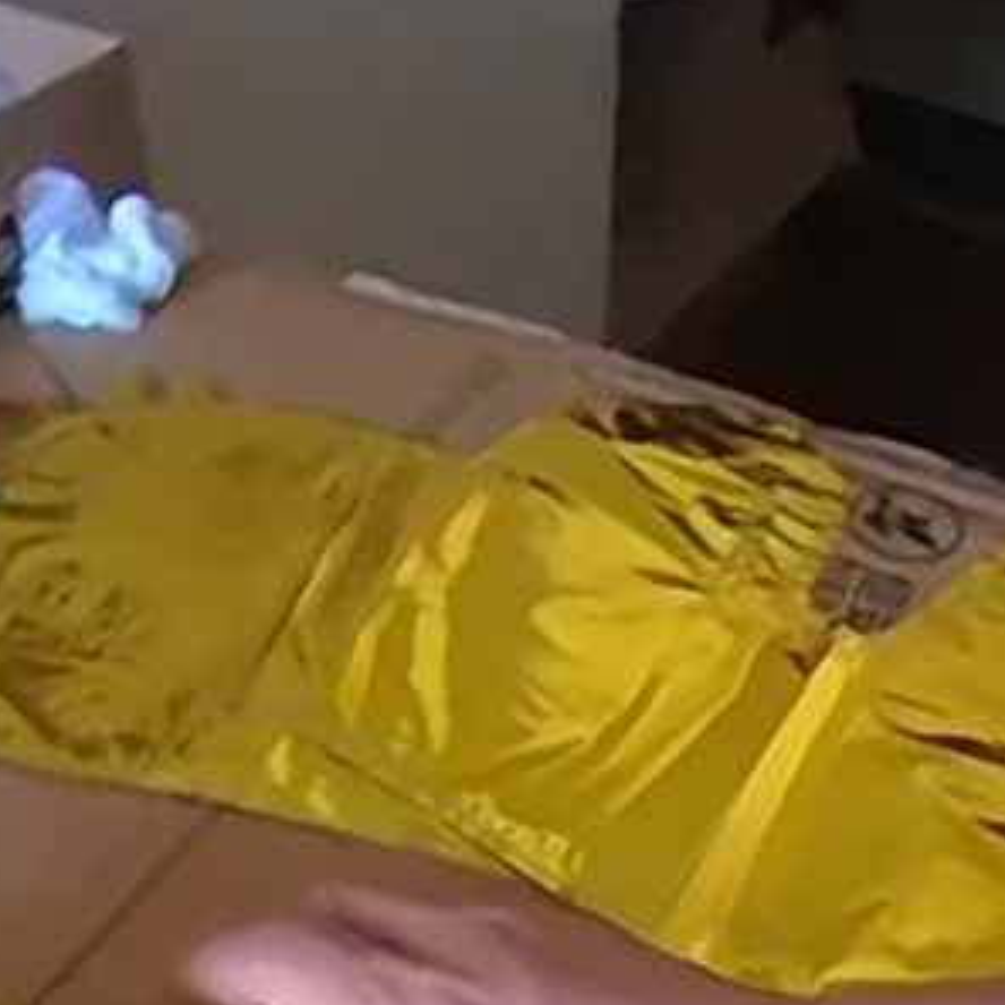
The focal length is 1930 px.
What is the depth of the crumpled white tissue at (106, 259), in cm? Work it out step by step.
Edge pixels: (19, 246), (200, 246)
Physical size ≈ 6.5 cm
Size in the image = 200 - 19 = 181 px
Depth = focal length * physical size / size in the image = 1930 * 6.5 / 181 = 69.3 cm
